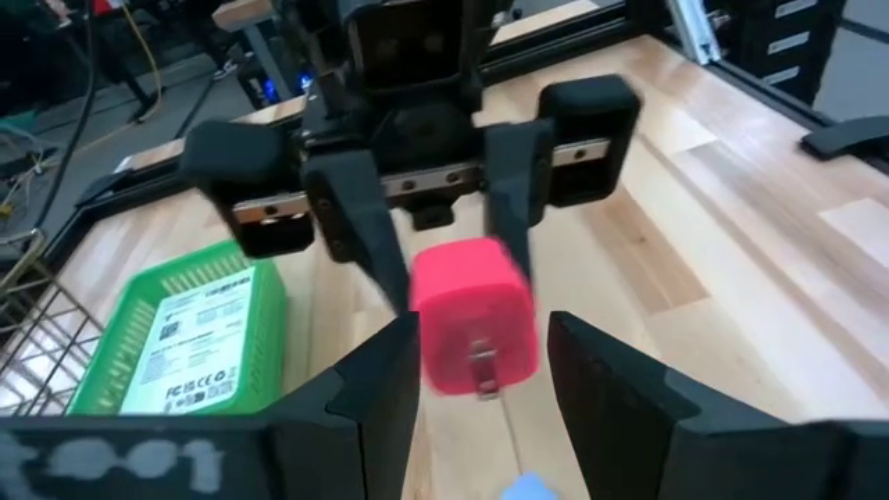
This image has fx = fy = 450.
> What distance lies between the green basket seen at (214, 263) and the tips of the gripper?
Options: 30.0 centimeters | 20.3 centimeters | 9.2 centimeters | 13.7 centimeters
30.0 centimeters
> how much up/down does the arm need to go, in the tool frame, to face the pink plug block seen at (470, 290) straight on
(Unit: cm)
up: 0.6 centimeters
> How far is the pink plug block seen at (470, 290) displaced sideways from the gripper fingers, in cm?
left: 0.4 centimeters
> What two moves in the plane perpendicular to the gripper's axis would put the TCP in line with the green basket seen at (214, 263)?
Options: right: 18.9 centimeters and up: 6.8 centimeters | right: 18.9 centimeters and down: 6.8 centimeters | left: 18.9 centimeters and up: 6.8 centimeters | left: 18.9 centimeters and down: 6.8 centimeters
left: 18.9 centimeters and down: 6.8 centimeters
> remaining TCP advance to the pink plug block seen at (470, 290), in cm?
1.2 centimeters
